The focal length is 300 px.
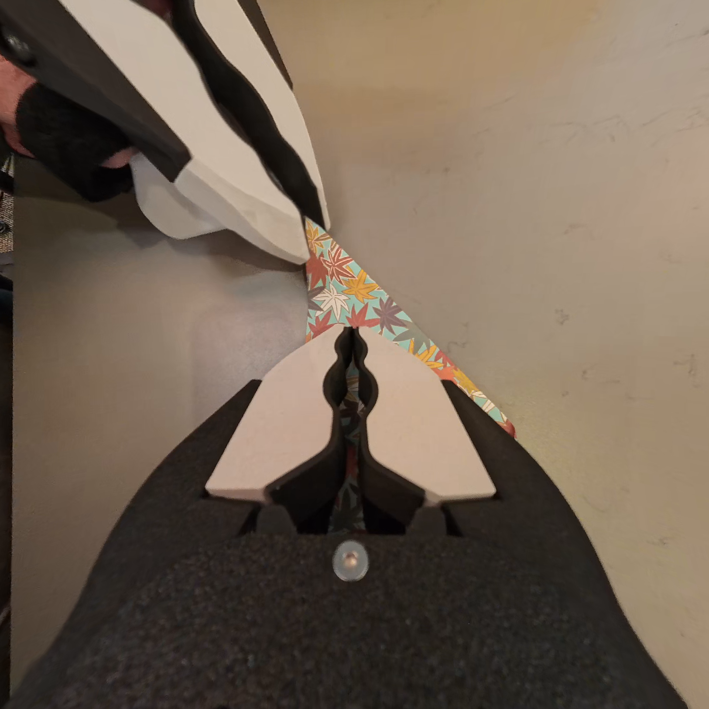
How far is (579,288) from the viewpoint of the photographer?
0.14 meters

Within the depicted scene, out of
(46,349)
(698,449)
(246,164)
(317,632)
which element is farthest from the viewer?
(46,349)

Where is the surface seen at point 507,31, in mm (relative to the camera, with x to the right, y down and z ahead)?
(85, -181, 166)

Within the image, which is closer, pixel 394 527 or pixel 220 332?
pixel 394 527

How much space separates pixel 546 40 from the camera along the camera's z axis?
0.536 feet

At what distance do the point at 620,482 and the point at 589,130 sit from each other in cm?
17.2

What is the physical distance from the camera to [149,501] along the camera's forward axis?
0.06m

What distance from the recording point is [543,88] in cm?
15.9

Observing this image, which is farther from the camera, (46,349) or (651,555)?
(46,349)

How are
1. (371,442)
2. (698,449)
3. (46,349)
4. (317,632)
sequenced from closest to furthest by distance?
1. (317,632)
2. (371,442)
3. (698,449)
4. (46,349)

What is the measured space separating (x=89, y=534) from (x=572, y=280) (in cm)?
25.9

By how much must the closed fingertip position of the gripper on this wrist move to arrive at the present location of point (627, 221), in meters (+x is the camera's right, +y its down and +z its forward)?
(0.134, -0.054, 0.002)

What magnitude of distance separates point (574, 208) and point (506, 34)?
0.359 ft

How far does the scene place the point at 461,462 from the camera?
0.07 metres

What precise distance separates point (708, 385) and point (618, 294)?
0.05 meters

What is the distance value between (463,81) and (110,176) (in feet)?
0.59

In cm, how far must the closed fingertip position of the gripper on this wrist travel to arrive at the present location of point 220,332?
6.8

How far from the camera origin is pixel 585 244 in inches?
5.70

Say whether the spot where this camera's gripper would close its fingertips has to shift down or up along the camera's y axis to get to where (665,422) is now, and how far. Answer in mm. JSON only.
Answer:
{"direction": "down", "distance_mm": 40}

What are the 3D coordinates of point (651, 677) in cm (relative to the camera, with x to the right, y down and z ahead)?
(4.1, 4.5, 4.1)

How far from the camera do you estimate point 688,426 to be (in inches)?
5.09

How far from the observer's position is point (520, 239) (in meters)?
0.15

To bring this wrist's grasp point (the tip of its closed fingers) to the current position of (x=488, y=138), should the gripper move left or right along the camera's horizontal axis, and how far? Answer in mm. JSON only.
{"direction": "right", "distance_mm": 71}

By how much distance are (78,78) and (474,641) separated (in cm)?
13.9

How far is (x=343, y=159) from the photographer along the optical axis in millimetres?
161

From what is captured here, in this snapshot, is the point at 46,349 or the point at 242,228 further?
the point at 46,349

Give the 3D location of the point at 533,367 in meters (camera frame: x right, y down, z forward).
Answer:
(0.083, 0.006, 0.138)
